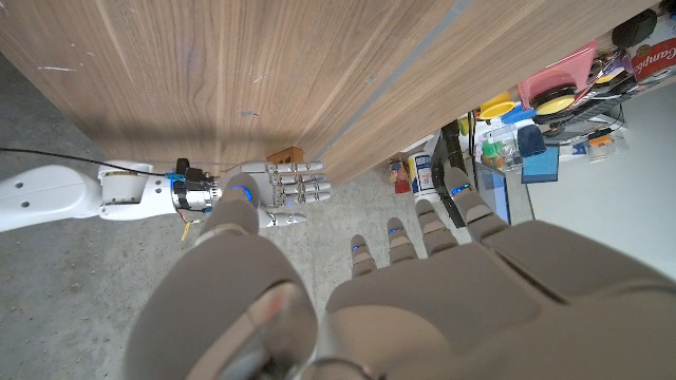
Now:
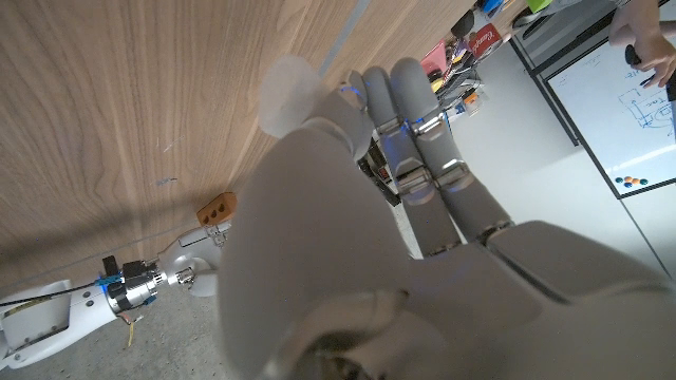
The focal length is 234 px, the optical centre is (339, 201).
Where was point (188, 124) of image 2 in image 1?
[280, 59]
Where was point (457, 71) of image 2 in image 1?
[598, 96]
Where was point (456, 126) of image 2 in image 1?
[567, 168]
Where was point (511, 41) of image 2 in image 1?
out of view
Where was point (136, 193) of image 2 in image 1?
[223, 116]
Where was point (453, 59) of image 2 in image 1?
[599, 78]
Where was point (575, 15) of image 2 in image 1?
out of view
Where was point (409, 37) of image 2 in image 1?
[551, 24]
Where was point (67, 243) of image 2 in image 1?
[166, 141]
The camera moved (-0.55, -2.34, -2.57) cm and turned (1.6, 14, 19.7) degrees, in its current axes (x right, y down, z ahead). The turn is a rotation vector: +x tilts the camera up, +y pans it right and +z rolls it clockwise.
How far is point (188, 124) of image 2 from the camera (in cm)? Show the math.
Same point in image 1: (280, 59)
Lens distortion: small, but non-square pixels can throw off triangulation
Estimated depth: about 31.3 cm
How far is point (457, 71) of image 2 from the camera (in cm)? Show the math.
Same point in image 1: (598, 96)
Lens distortion: small, but non-square pixels can throw off triangulation
Estimated depth: about 83.9 cm
